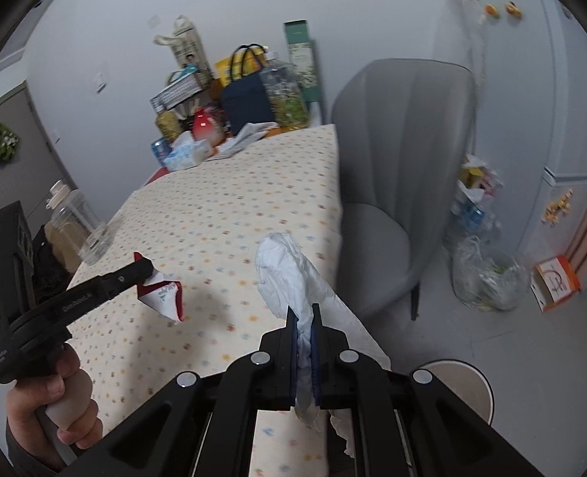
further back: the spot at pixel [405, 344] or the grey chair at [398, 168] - the spot at pixel [405, 344]
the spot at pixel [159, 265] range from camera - 13.5 inches
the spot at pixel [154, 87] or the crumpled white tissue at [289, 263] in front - the crumpled white tissue at [289, 263]
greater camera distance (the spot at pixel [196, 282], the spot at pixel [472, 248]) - the spot at pixel [472, 248]
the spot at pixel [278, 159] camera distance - 18.7 inches
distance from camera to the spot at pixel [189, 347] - 8.7 inches
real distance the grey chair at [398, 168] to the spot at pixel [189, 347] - 24.8 inches
